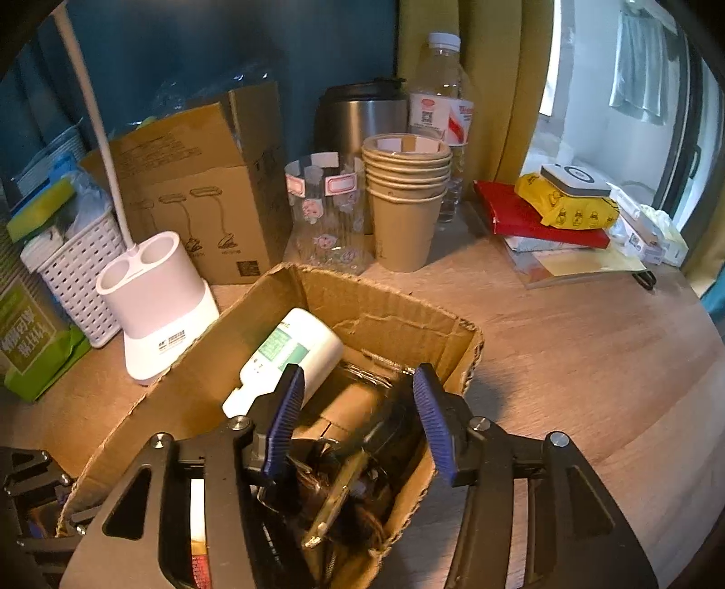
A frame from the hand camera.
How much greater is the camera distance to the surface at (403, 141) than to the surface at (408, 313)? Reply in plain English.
6.8cm, approximately.
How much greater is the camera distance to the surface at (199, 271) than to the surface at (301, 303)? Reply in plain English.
5.2cm, approximately.
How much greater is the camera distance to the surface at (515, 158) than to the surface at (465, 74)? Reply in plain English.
8.5cm, approximately.
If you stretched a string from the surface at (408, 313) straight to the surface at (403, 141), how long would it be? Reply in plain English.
That's roughly 16.3cm.
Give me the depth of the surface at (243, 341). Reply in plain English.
It's 15.7cm away.
